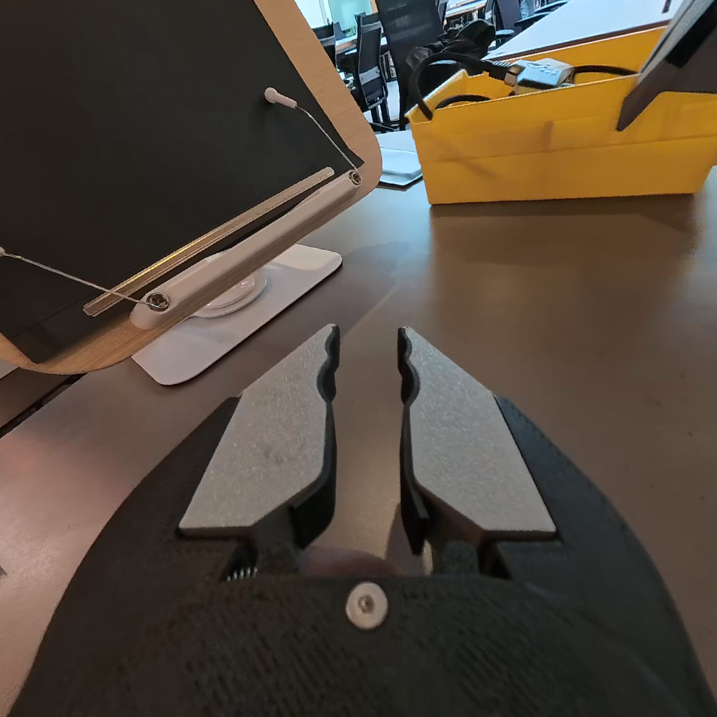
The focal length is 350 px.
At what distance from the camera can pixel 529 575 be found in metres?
0.056

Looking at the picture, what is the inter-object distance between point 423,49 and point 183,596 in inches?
96.07

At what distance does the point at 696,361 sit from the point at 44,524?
0.417m

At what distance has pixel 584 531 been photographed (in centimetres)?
6.2

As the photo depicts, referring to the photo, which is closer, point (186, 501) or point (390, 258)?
point (186, 501)

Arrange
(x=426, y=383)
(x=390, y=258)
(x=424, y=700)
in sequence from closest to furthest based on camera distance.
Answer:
(x=424, y=700) < (x=426, y=383) < (x=390, y=258)

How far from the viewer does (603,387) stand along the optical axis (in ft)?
0.661

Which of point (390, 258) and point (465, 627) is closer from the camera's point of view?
point (465, 627)

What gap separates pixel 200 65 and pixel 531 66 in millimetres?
344

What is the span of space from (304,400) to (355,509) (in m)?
0.118

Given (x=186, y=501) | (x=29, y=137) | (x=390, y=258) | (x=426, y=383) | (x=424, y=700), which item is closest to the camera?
(x=424, y=700)

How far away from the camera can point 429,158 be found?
0.390 meters

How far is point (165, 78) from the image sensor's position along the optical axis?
0.814 feet

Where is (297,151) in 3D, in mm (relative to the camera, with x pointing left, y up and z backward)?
(50, 171, -294)

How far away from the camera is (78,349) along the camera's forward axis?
0.680ft

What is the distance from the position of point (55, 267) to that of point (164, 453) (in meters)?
0.132

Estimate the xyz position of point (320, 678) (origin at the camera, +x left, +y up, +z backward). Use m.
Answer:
(0.005, -0.040, -0.043)

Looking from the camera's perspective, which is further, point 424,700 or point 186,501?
point 186,501

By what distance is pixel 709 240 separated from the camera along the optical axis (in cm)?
26.8

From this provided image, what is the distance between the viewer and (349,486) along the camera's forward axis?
198 mm

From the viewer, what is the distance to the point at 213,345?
0.333m

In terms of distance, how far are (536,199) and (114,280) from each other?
0.407 m

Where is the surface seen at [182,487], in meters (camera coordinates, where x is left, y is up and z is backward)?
(0.035, -0.026, -0.072)
